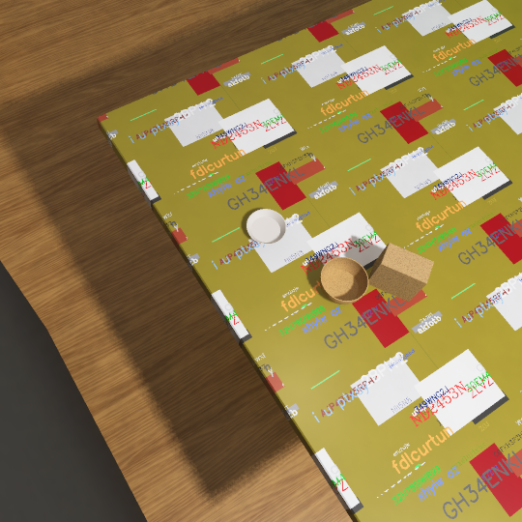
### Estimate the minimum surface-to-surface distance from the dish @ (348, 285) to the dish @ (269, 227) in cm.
8

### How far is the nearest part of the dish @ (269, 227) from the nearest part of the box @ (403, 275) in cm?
14

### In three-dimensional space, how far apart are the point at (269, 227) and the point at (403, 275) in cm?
22

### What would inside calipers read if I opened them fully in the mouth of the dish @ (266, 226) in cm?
6

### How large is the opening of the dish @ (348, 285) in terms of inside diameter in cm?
7

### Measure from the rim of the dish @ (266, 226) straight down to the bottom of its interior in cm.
1

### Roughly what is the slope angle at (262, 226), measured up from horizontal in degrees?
0

